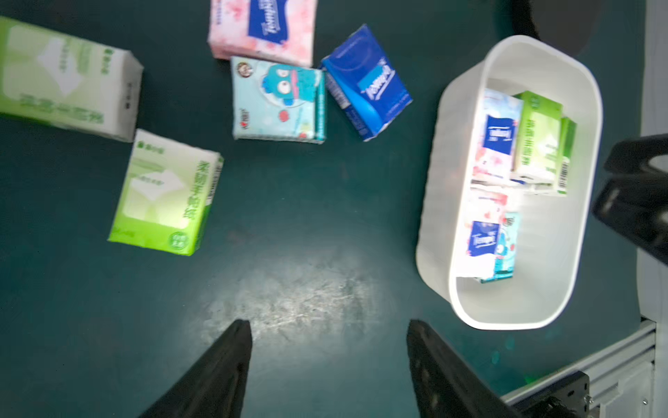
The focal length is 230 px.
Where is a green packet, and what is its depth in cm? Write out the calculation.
Position in the image: (172, 175)
Endpoints: (152, 248), (180, 143)
Span in the image = √((180 − 152)² + (248 − 143)²) = 109 px
Actual span ≈ 7.0 cm
Depth = focal length × actual span / span in the image = 230 × 7.0 / 109 = 14.8 cm
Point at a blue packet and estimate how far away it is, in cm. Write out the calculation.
Position in the image: (365, 86)
Endpoints: (337, 103), (391, 65)
Span in the image = √((391 − 337)² + (103 − 65)²) = 66 px
Actual span ≈ 5.6 cm
Depth = focal length × actual span / span in the image = 230 × 5.6 / 66 = 19.5 cm
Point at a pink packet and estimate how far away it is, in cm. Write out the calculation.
Position in the image: (265, 29)
Endpoints: (210, 25), (313, 33)
Span in the image = √((313 − 210)² + (33 − 25)²) = 103 px
Actual span ≈ 7.4 cm
Depth = focal length × actual span / span in the image = 230 × 7.4 / 103 = 16.5 cm
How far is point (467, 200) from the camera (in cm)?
19.4
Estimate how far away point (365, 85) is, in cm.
19.8
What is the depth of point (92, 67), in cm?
14.4
